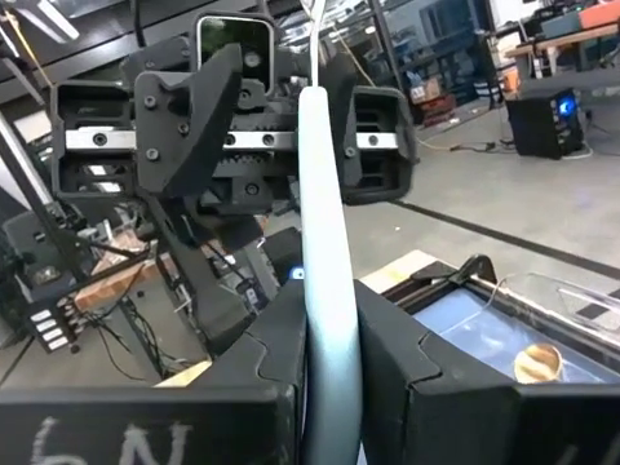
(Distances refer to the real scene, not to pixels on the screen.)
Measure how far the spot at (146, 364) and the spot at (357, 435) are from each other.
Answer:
Looks like 71.4 in.
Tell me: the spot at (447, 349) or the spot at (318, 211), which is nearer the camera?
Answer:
I'd say the spot at (447, 349).
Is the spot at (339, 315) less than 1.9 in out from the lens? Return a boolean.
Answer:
False
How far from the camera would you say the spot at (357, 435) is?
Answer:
Around 3.0 in.
